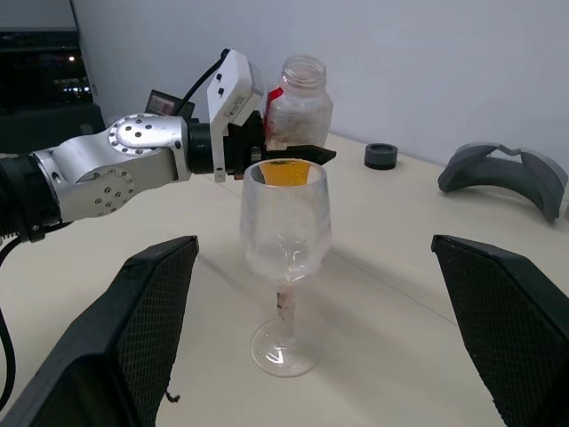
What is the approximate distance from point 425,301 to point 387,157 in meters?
0.341

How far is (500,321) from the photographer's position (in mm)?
72

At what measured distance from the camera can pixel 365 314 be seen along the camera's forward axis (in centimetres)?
34.6

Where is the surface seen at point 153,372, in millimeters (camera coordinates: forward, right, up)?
(69, -25, -31)

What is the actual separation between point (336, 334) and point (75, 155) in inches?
10.70

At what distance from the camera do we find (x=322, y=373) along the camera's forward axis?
292mm

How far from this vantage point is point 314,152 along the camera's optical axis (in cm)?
32.8

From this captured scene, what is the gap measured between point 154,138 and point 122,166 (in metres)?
0.036

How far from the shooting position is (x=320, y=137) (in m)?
0.323

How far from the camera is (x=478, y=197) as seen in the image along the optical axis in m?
0.555

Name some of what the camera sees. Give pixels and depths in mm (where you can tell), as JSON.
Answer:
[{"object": "empty glass", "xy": [284, 234]}, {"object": "uncapped bottle", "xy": [301, 106], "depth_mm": 294}]

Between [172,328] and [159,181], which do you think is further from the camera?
[159,181]

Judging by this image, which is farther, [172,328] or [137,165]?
[137,165]

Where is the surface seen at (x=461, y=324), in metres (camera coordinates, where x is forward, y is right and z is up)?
(0.088, 0.047, -0.028)

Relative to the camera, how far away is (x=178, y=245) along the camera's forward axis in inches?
3.53

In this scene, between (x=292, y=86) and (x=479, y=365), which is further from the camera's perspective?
(x=292, y=86)

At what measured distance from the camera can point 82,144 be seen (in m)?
0.278

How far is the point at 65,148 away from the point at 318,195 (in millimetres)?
205
